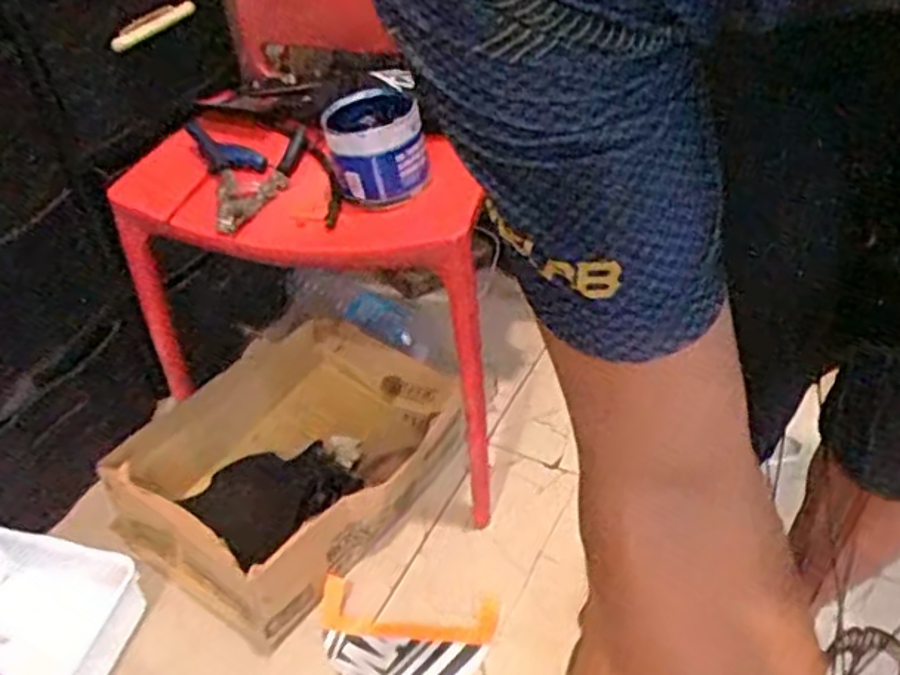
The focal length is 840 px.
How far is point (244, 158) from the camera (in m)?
0.95
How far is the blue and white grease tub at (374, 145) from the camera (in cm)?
90.3
